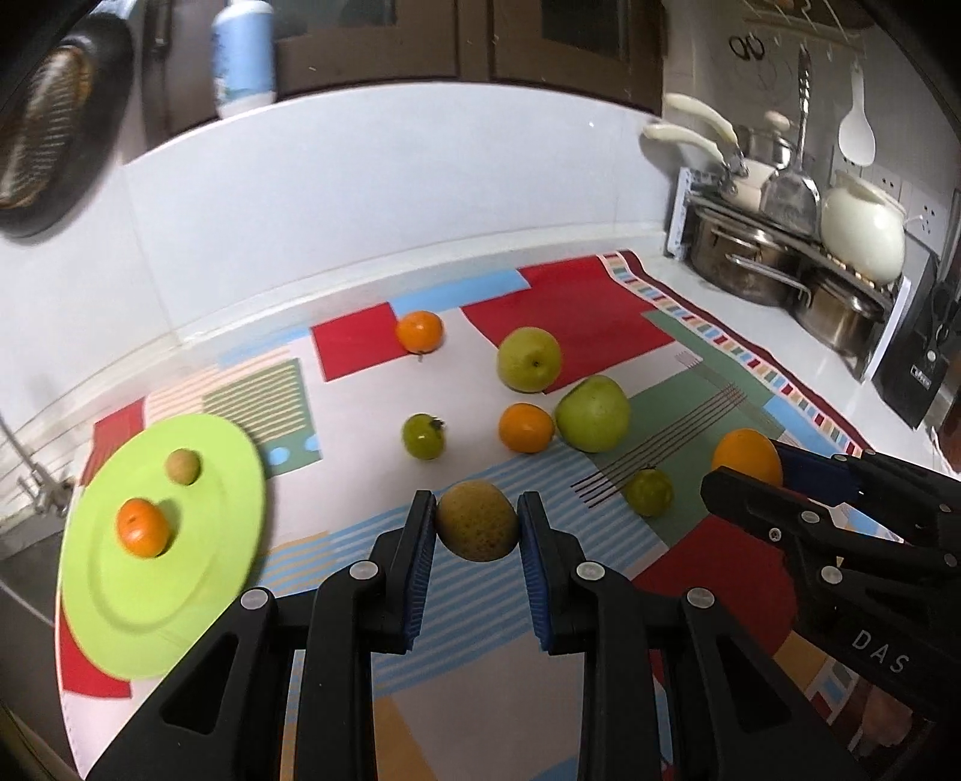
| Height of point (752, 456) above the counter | 9.4 cm |
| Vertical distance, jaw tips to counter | 7.5 cm |
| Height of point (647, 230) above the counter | 4.4 cm |
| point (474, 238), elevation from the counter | 5.7 cm |
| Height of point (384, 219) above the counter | 9.9 cm |
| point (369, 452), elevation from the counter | 0.0 cm |
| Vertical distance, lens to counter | 19.0 cm |
